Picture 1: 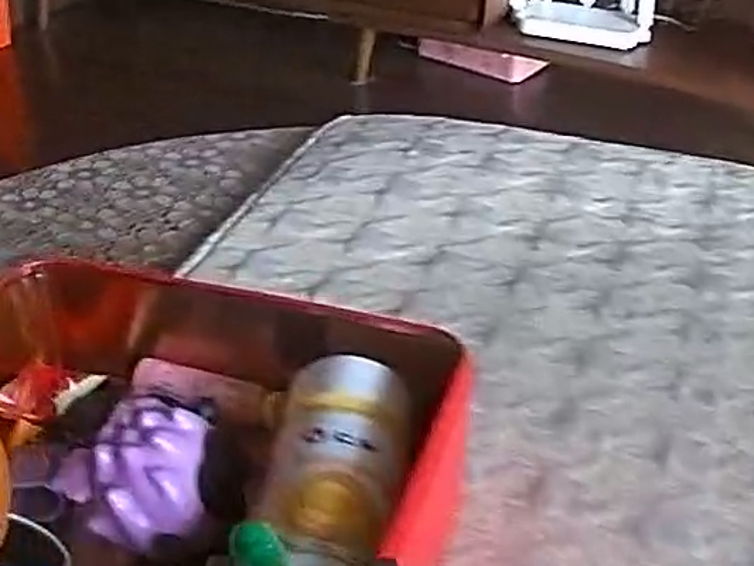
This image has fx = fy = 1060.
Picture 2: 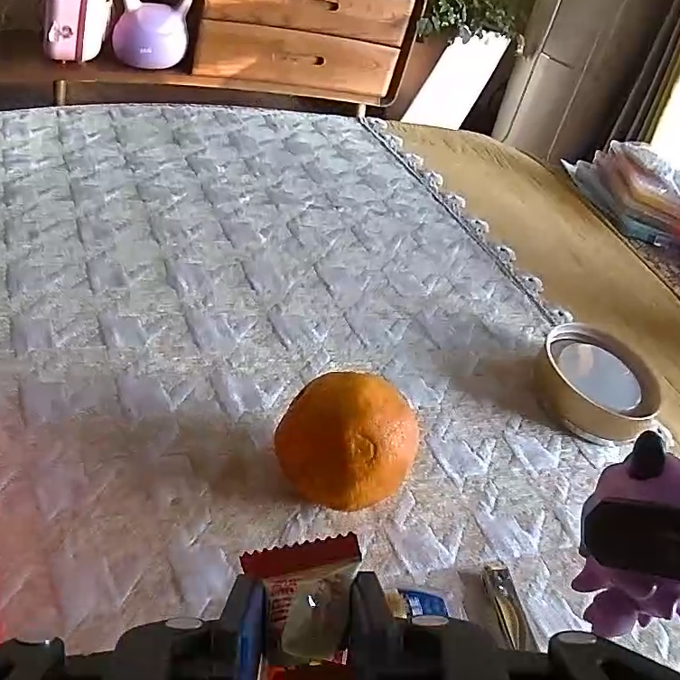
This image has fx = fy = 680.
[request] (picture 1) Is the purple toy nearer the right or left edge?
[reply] Left.
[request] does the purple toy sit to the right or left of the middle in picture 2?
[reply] Right.
